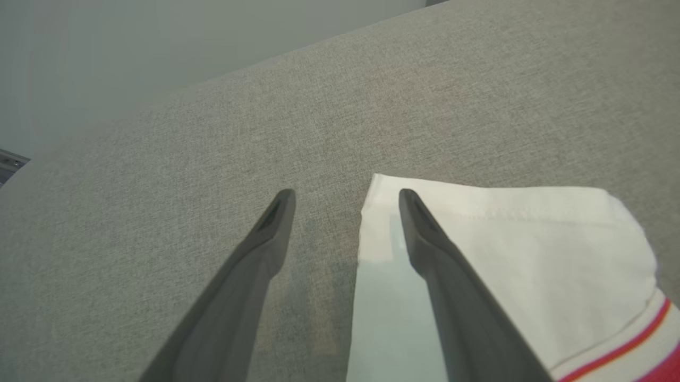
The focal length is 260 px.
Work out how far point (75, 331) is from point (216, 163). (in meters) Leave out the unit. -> 0.134
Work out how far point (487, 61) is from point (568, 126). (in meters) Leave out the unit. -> 0.067
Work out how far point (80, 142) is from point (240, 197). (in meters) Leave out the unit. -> 0.178
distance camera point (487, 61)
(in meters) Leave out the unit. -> 0.178
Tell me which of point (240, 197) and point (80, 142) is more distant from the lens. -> point (80, 142)
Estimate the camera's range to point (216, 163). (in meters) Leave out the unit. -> 0.176
